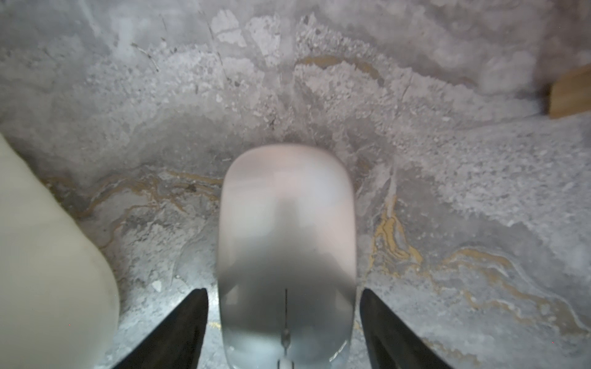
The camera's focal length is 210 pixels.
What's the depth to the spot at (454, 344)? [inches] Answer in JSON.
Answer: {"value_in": 4.3}
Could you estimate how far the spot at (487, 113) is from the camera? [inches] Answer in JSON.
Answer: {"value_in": 3.7}
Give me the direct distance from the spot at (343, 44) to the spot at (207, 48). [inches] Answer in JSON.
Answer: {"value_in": 2.4}
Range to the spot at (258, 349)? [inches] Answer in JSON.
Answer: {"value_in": 3.3}
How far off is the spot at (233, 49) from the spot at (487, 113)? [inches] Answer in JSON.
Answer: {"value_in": 4.6}
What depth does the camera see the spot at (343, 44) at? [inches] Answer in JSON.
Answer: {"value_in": 3.6}
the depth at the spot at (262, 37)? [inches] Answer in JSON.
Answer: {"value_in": 3.6}
